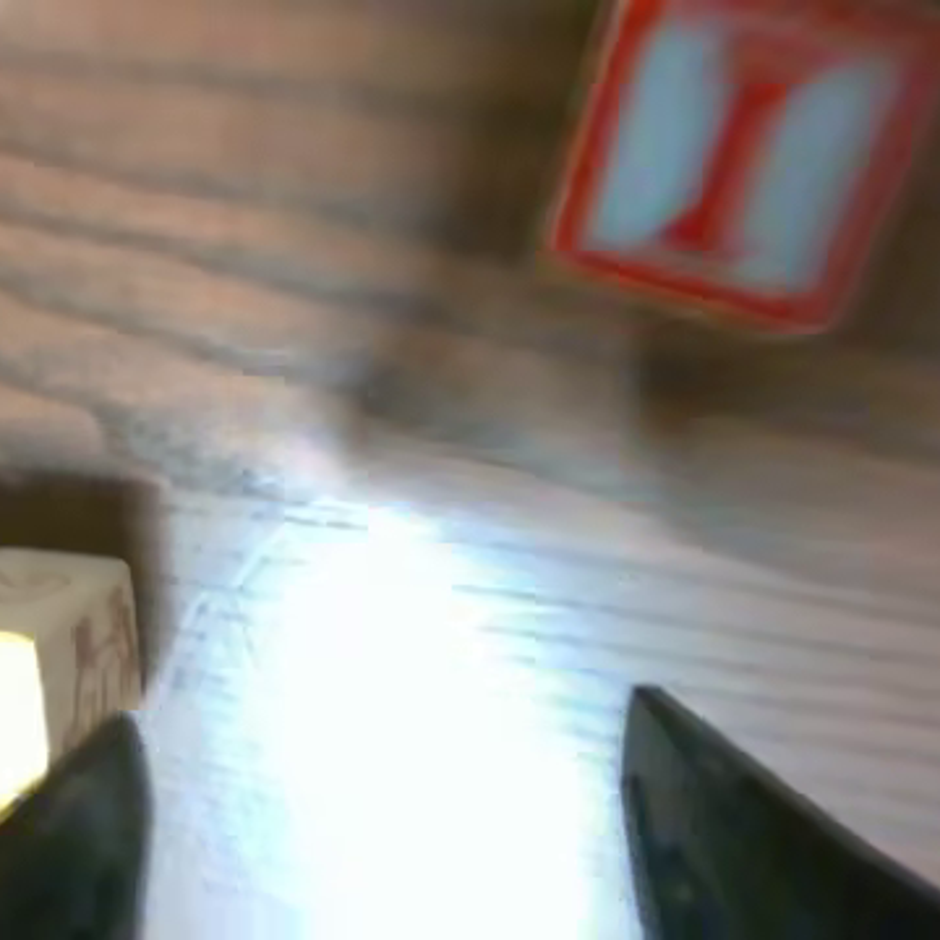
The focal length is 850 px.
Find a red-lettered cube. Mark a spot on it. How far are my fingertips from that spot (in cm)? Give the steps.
Where the fingertips would meet: at (357, 776), depth: about 9.5 cm
Red-lettered cube: at (748, 157), depth: about 8.2 cm
Ahead = object depth - fingertip depth = 8.2 - 9.5 = -1.3 cm
Right of the fingertips: about 3.8 cm
Down from the fingertips: about -6.5 cm
Distance = sqrt(ahead^2 + right^2 + down^2) = sqrt((-1.3)^2 + 3.8^2 + (-6.5)^2) = 7.6 cm
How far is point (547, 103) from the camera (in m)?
0.11
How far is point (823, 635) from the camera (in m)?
0.12
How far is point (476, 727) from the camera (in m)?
0.14
